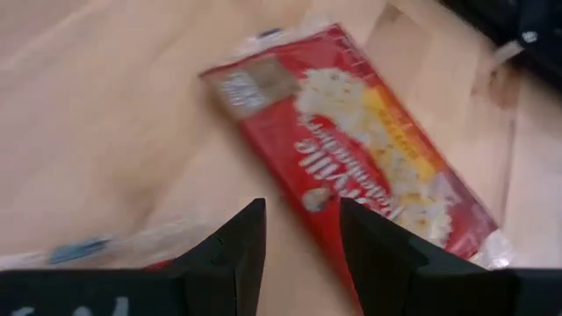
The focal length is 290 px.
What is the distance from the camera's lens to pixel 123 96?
0.444 feet

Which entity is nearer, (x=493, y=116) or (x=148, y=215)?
(x=148, y=215)

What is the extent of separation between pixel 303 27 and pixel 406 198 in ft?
0.408

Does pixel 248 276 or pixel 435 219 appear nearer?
pixel 248 276

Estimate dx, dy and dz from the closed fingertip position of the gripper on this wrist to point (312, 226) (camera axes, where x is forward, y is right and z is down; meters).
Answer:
(0.027, 0.005, 0.014)

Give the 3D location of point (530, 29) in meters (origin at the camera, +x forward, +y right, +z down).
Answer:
(0.237, 0.211, -0.109)

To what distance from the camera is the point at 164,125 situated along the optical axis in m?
0.137

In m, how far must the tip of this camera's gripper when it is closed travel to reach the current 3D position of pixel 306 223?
0.031

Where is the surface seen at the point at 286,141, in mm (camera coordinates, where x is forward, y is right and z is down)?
(144, 3, -9)

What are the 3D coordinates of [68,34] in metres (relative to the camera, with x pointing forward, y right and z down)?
(0.137, -0.103, -0.061)

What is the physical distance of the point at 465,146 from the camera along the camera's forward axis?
0.200m

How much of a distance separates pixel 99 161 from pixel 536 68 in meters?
0.344

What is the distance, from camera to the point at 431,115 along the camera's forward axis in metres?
0.200

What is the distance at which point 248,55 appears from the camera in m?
0.161

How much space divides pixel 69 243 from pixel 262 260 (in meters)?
0.078

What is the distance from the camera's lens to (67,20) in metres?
0.139

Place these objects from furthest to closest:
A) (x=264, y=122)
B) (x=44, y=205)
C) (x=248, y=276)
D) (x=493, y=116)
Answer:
(x=493, y=116) > (x=264, y=122) > (x=44, y=205) > (x=248, y=276)

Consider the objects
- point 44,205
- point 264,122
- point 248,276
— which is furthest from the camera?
point 264,122

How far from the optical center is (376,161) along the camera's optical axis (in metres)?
0.158

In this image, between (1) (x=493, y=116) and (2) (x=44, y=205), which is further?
(1) (x=493, y=116)

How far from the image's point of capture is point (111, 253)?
11.2cm

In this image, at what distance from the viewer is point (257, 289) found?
8.5cm

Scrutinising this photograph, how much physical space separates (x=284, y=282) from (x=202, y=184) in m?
0.059

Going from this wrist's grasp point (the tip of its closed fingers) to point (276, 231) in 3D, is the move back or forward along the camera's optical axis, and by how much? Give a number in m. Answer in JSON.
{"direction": "forward", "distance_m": 0.027}

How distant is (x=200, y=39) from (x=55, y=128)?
84 mm

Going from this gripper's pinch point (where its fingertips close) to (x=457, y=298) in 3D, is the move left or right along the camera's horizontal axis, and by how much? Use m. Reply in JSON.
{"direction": "right", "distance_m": 0.019}
